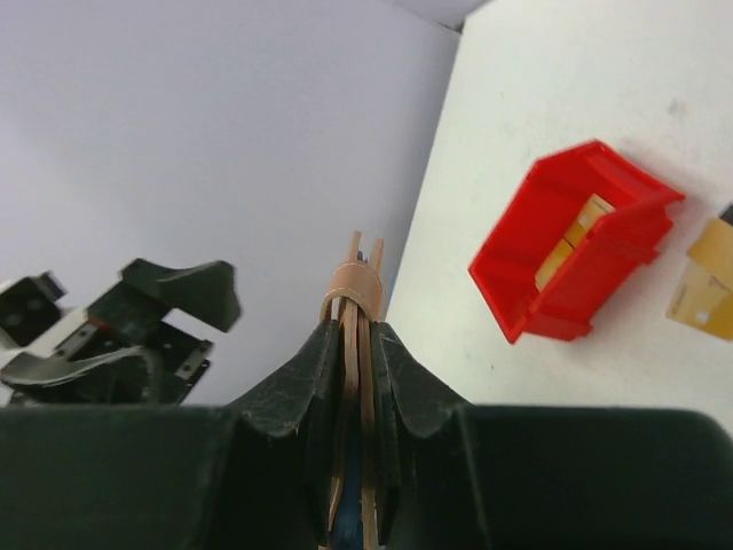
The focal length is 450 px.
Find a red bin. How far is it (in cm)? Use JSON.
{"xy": [548, 201], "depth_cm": 46.1}
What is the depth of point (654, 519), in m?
0.029
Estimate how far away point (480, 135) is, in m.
0.697
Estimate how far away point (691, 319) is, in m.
0.348
